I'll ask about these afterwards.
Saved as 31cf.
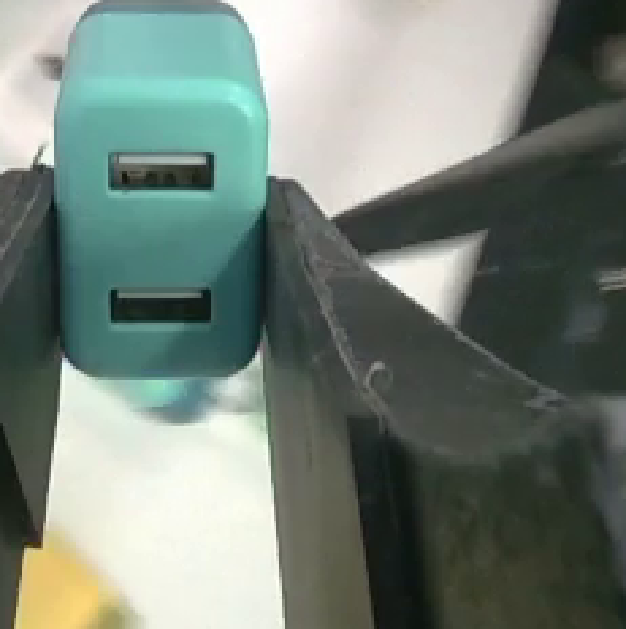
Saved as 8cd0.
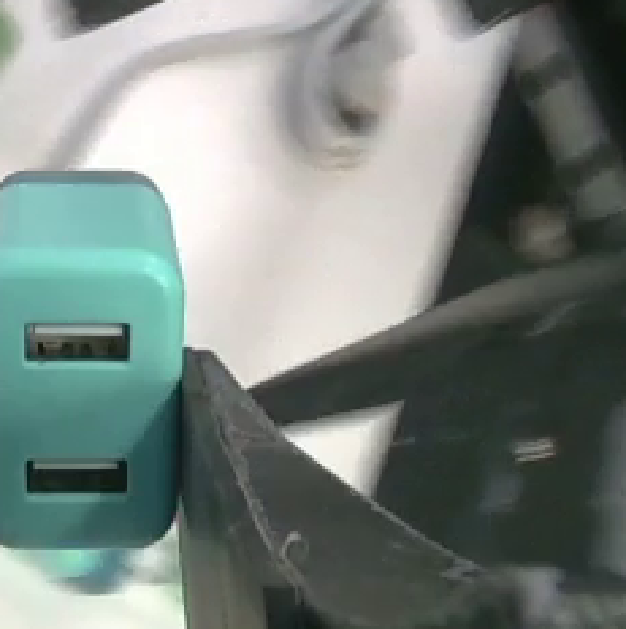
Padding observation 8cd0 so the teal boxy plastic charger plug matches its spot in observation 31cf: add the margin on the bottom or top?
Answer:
Bottom
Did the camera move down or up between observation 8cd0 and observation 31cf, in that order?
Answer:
Down
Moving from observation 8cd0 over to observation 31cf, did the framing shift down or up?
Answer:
Down
